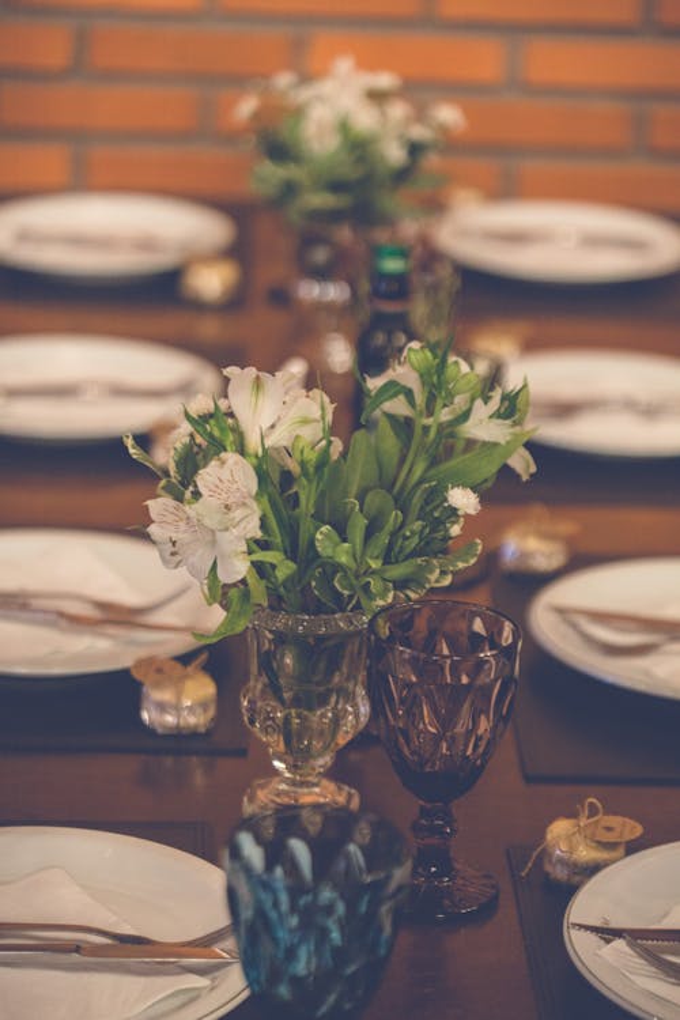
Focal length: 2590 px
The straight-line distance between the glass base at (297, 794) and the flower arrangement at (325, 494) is 0.17 m.
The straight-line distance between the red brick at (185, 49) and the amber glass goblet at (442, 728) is 2.09 m.
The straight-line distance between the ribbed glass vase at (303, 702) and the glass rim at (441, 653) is 0.08 m.
